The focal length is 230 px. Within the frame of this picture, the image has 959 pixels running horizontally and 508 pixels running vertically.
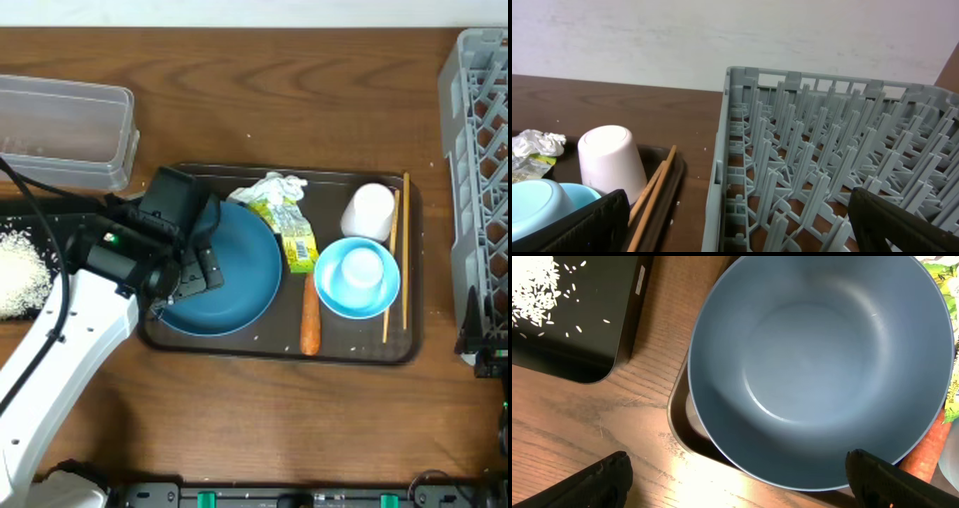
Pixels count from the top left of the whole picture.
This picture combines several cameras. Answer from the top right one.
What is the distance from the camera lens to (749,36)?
546 mm

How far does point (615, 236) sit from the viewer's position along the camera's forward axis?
8.6 cm

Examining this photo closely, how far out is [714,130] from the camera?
450 mm

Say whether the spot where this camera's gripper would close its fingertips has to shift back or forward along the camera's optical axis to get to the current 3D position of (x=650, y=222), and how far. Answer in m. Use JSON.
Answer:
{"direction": "forward", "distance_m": 0.164}

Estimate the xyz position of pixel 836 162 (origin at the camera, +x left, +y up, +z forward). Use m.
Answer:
(-0.168, -0.060, 0.369)

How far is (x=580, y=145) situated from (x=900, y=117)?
0.581 m

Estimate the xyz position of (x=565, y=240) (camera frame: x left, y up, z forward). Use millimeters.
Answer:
(46, -32, 62)

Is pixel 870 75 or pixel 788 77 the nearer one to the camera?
pixel 788 77

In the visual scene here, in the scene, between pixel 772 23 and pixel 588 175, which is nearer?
pixel 588 175

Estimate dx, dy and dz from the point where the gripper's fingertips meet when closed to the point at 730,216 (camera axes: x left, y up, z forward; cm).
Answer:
(0.3, -7.3, 17.2)

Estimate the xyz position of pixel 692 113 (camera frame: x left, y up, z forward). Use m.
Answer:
(0.090, 0.026, 0.500)

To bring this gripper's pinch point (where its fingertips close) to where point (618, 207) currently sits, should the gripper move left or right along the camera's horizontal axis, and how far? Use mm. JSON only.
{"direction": "left", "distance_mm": 45}

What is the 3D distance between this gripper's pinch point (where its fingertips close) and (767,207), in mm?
178

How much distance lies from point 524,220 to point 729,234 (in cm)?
18.2

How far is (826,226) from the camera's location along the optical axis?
0.896 feet

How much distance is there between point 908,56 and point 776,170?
49.9 cm

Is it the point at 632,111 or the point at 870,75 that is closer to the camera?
the point at 632,111

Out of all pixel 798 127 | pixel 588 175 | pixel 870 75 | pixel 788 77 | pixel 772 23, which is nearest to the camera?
pixel 588 175

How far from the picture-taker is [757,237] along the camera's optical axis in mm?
256

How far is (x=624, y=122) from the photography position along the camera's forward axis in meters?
0.440

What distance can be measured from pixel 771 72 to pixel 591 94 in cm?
42.0

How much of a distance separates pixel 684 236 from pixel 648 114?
0.292m

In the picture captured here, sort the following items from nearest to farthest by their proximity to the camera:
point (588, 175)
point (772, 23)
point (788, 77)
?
1. point (588, 175)
2. point (788, 77)
3. point (772, 23)

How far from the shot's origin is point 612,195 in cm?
8.5

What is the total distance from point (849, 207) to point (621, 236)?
0.312 feet

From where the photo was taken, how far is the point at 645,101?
525 mm

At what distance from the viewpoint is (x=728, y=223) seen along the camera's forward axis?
26.6 centimetres
